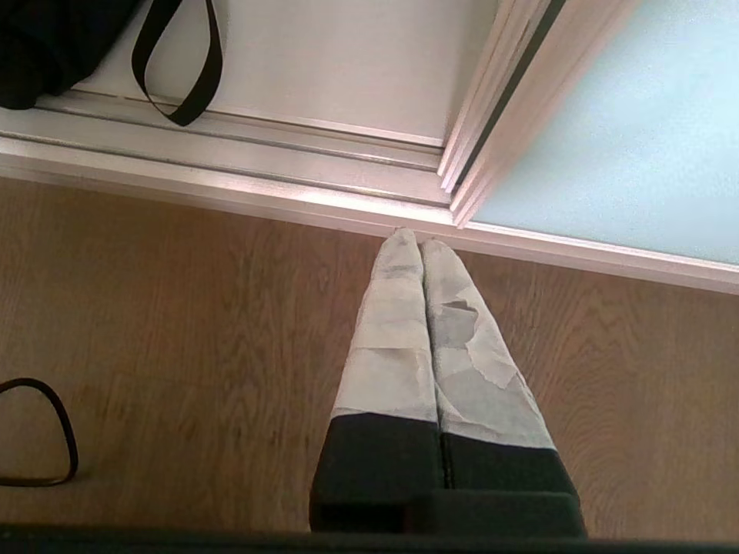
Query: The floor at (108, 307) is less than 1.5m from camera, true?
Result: Yes
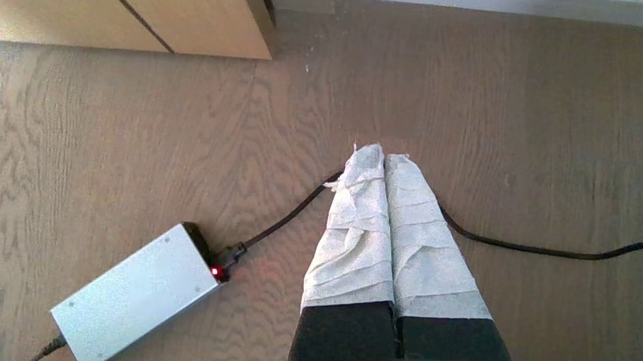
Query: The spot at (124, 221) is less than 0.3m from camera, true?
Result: No
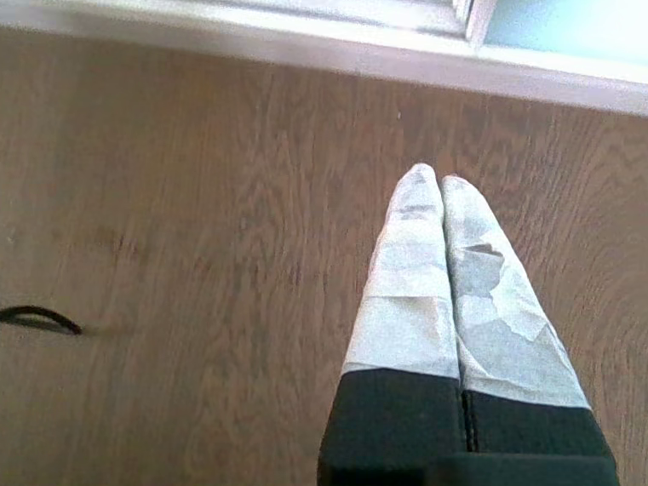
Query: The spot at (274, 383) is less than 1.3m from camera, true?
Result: Yes
